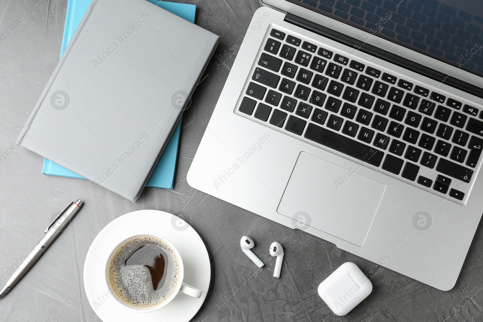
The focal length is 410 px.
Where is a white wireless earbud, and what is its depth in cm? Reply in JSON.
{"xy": [279, 257], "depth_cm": 47.6}
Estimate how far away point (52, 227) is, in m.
0.48
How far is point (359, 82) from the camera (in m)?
0.46
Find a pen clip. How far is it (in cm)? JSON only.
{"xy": [58, 218], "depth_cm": 48.1}
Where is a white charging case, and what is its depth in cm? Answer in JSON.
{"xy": [345, 288], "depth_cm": 46.1}
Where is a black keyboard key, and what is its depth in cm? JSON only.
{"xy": [344, 144], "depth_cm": 45.1}
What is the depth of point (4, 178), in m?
0.49
